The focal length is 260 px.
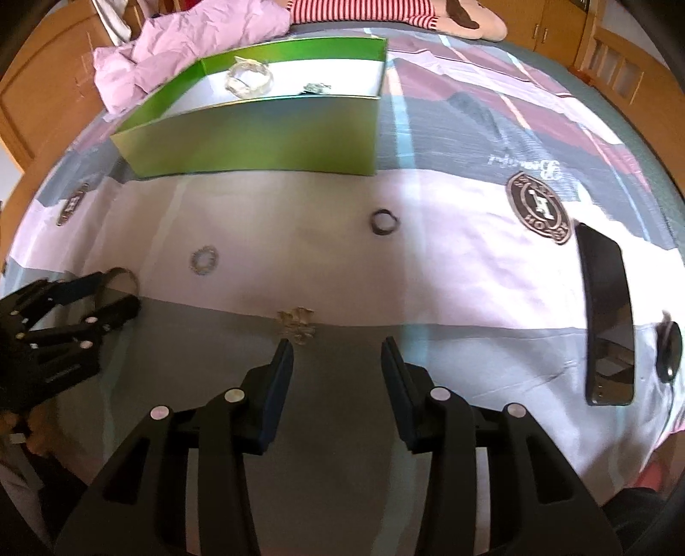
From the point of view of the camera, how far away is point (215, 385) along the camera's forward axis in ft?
0.450

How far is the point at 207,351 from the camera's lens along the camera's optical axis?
0.146 metres

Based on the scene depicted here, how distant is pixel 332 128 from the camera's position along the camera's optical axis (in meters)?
0.164

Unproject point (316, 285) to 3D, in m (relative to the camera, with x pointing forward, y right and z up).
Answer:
(0.163, -0.014, -0.005)

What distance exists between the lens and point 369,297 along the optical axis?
0.158m

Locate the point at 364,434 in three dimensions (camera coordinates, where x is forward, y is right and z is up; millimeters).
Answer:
(122, 14, -83)

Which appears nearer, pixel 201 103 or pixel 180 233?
pixel 180 233

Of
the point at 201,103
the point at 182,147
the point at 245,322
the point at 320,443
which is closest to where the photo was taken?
the point at 320,443

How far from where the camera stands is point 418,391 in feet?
0.268

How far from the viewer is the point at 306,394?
0.439 feet

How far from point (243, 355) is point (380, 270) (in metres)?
0.099

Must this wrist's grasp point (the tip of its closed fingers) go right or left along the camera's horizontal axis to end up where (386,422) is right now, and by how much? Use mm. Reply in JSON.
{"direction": "right", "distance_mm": 25}

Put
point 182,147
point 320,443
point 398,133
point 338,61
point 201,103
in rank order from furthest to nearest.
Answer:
point 201,103
point 338,61
point 398,133
point 182,147
point 320,443

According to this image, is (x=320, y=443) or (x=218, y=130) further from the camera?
(x=218, y=130)

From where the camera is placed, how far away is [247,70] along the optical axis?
0.878 ft

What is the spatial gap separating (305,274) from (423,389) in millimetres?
106

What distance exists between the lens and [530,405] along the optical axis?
0.384 feet

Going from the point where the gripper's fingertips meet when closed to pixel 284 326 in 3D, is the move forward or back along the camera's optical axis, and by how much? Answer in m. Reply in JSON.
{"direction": "forward", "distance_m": 0.023}

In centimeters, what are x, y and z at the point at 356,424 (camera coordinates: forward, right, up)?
(12.5, 1.0, -7.8)

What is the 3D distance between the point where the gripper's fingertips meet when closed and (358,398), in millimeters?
30

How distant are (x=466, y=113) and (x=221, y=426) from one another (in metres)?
0.354

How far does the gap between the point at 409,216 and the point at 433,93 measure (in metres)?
0.227

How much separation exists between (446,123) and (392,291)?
0.706ft

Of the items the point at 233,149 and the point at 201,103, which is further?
the point at 201,103

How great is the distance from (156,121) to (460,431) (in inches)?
11.07

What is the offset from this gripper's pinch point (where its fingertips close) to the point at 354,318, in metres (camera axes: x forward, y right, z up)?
(0.023, 0.009, 0.013)

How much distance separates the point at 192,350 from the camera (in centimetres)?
14.7
